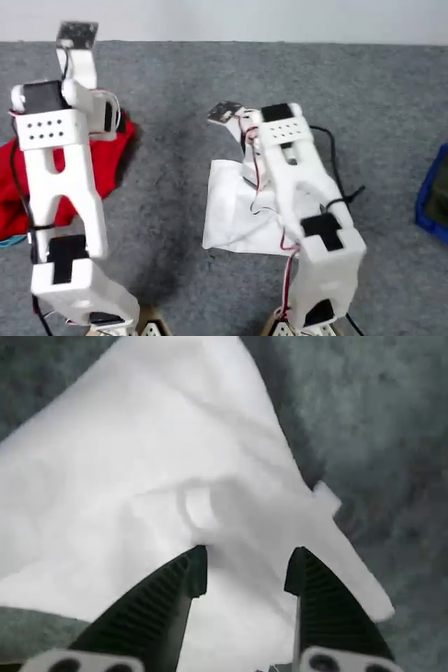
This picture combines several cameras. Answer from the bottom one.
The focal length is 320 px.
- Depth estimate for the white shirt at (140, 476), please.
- 15.1 centimeters.
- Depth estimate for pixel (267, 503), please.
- 16.0 centimeters.
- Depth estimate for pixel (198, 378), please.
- 13.2 centimeters.
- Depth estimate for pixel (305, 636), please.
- 8.3 centimeters.
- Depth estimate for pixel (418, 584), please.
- 18.4 centimeters.
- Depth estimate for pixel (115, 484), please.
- 15.4 centimeters.
